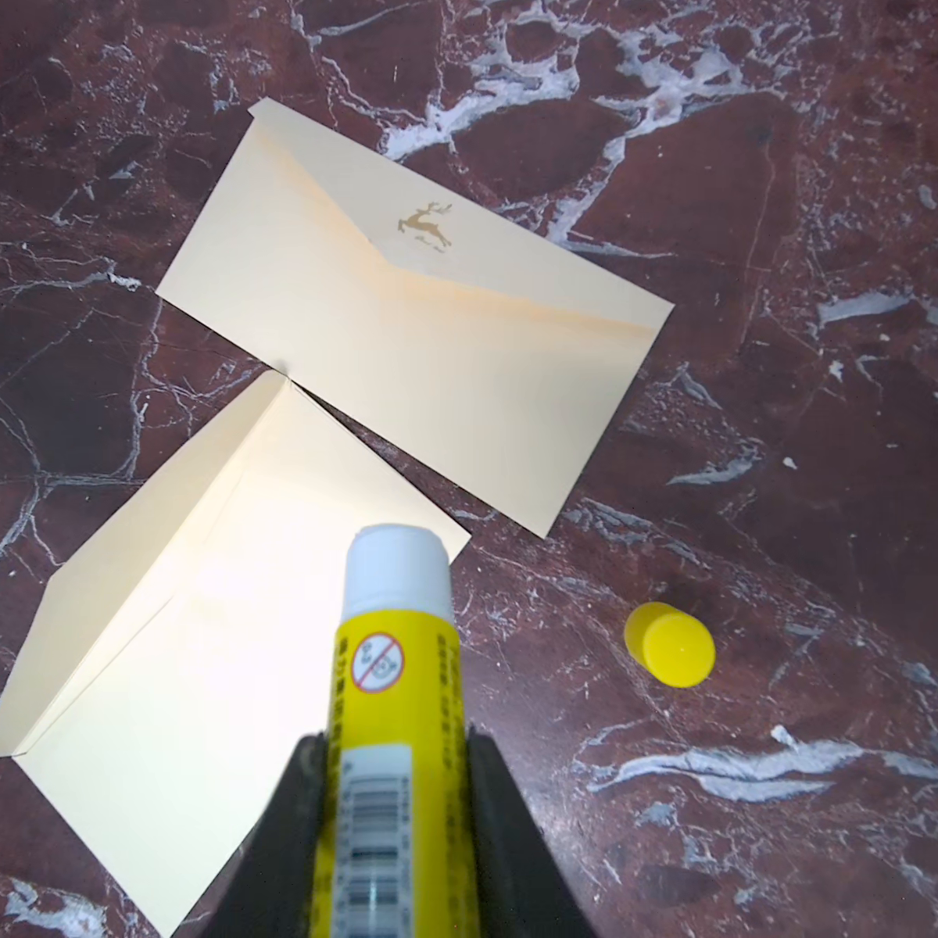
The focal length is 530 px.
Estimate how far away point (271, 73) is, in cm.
27.1
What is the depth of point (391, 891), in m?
0.064
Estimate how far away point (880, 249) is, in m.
0.218
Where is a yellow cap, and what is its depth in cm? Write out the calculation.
Location: (669, 646)
Edges: (647, 670), (693, 617)
Size in pixels = sqrt((693 - 647)^2 + (670 - 617)^2) = 70 px
True size: about 2.5 cm
Distance from the camera = focal length * true size / size in pixels = 530 * 2.5 / 70 = 18.9 cm
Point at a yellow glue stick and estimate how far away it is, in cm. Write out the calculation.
Location: (397, 649)
Edges: (329, 731), (463, 731)
Size in pixels = 463 - 329 = 134 px
True size: about 2.2 cm
Distance from the camera = focal length * true size / size in pixels = 530 * 2.2 / 134 = 8.7 cm
